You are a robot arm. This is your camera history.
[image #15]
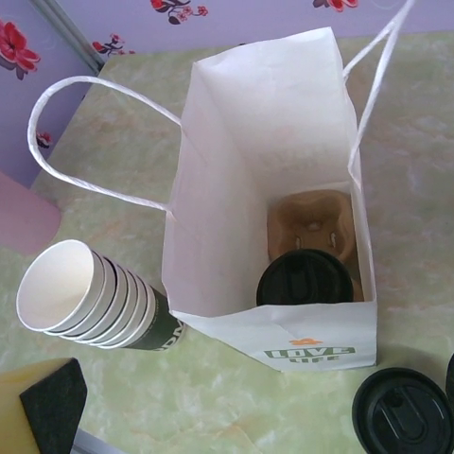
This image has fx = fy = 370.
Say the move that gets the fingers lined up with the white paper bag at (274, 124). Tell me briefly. I'd say 1.4 centimetres to the right and 1.3 centimetres up.
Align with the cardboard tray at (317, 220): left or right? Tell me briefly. I'm going with right.
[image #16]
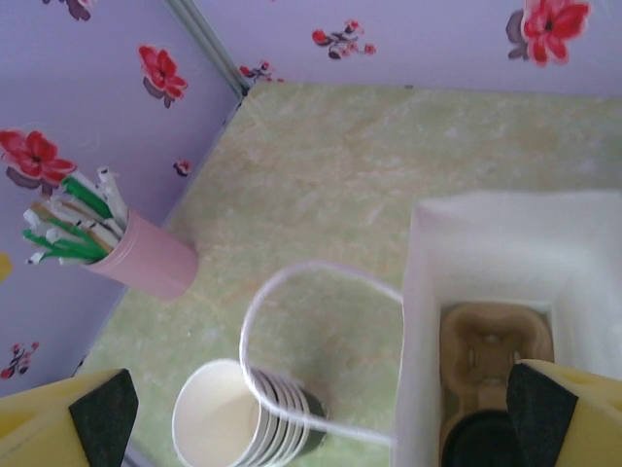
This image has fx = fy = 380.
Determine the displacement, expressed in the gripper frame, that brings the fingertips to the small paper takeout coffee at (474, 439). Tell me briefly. Shift 12.3 centimetres to the right, 19.4 centimetres down and 12.8 centimetres forward.
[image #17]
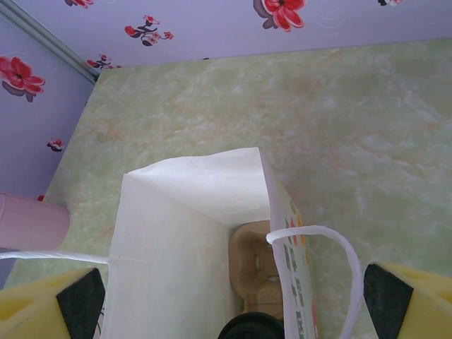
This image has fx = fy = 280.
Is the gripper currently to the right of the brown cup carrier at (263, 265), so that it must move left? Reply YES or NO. NO
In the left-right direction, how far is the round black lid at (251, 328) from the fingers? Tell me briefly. 2.1 centimetres to the right, approximately.
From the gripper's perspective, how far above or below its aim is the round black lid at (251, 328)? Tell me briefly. I'd say 18.1 centimetres down.
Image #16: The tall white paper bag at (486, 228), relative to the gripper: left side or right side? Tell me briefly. The tall white paper bag at (486, 228)? right.
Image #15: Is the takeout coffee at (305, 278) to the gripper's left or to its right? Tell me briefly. Right, as far as I can tell.
